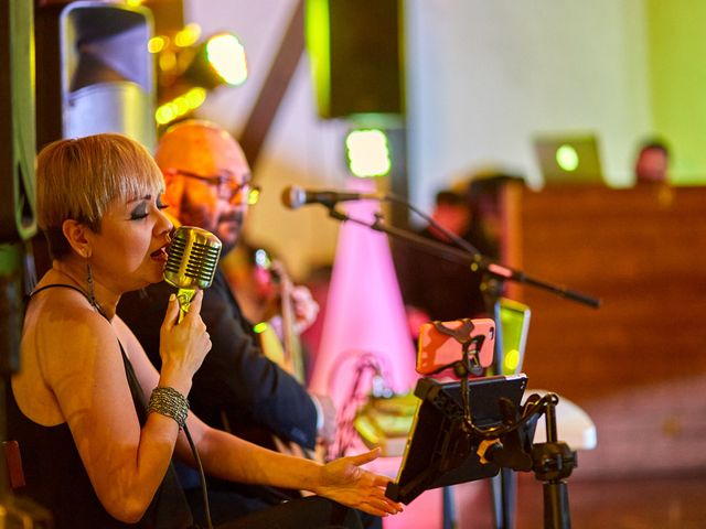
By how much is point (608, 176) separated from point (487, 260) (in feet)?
16.4

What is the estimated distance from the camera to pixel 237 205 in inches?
104

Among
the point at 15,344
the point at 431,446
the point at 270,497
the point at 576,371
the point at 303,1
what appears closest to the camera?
the point at 15,344

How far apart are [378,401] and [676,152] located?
533 centimetres

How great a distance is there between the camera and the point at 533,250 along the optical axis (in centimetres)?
489

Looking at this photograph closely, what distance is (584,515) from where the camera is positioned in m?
4.23

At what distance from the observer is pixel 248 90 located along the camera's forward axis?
24.0 feet

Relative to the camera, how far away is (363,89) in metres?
4.93

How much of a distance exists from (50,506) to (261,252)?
1481mm

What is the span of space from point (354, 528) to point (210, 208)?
40.8 inches

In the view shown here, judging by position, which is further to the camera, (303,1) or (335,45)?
(303,1)

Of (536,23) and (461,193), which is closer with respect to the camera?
(461,193)

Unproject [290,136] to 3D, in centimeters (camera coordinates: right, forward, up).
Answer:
(-47, 744, 97)

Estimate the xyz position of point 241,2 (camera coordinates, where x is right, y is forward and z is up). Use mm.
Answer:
(-836, 7387, 1957)

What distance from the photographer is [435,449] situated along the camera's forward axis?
159cm

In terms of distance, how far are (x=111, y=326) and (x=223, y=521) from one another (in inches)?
20.9

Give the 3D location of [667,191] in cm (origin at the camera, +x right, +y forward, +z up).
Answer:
(157, 494, 37)

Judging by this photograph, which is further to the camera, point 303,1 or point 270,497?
point 303,1

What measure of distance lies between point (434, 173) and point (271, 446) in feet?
16.5

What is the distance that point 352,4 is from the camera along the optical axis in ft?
16.3

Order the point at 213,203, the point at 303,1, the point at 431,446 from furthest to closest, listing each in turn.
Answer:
1. the point at 303,1
2. the point at 213,203
3. the point at 431,446

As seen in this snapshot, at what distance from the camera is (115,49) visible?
111 inches

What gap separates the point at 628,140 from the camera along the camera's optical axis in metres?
7.52
